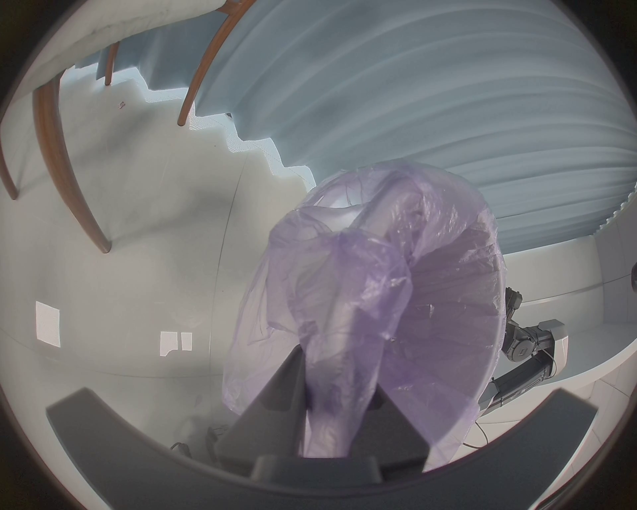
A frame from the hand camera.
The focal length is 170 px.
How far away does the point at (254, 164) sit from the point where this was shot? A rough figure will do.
23 in

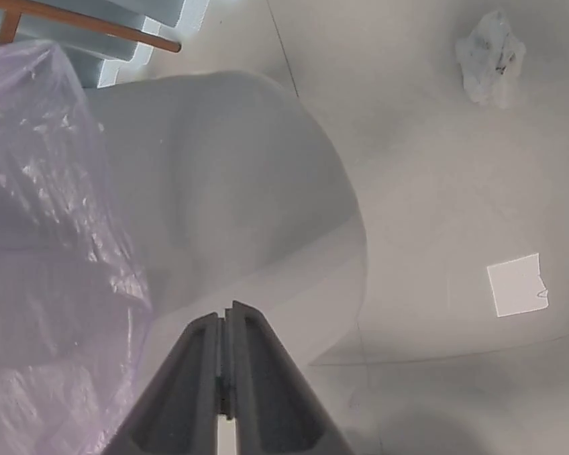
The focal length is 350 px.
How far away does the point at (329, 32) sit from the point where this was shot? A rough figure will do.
20 in

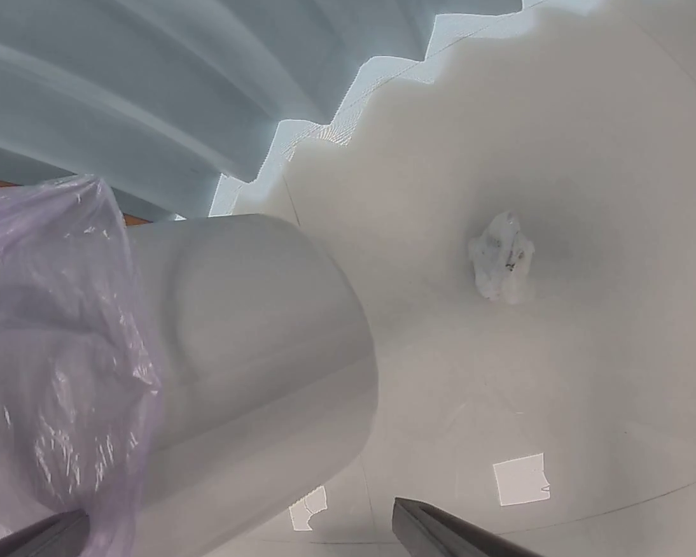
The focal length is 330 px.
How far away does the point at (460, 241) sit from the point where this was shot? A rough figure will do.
21 in

